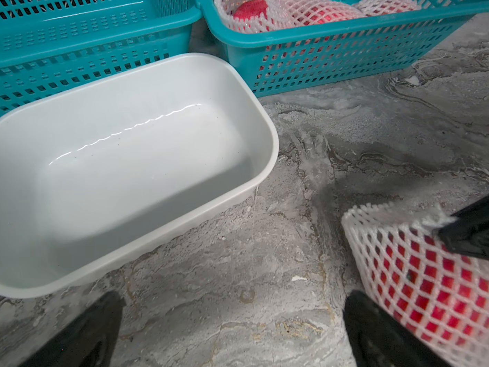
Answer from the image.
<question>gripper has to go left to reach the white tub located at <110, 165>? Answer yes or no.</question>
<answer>Yes</answer>
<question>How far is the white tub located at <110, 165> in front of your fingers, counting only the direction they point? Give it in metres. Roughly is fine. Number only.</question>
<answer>0.17</answer>
